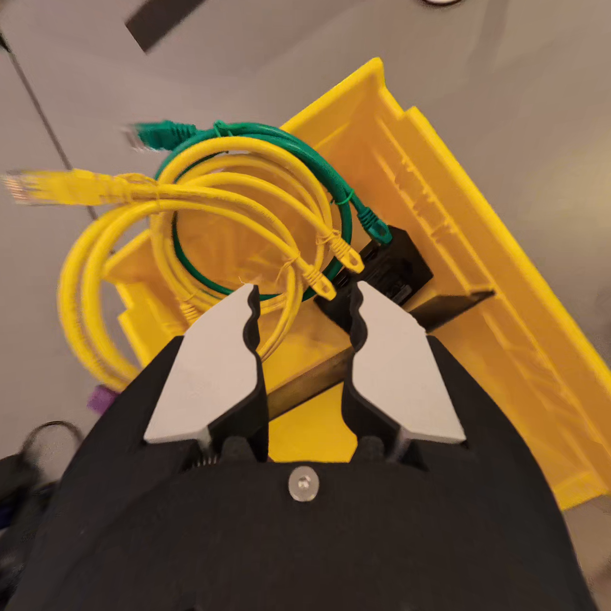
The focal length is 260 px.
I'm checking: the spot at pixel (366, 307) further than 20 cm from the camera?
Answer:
no
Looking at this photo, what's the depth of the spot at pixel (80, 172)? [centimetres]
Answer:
It's about 10.8 cm away.
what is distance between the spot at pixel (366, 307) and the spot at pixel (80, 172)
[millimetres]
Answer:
About 133 mm, straight-line.
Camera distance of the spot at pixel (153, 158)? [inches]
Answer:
About 11.0 in from the camera.
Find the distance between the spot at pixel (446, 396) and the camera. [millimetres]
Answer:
Approximately 70 mm.
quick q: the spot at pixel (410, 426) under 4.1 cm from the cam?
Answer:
no
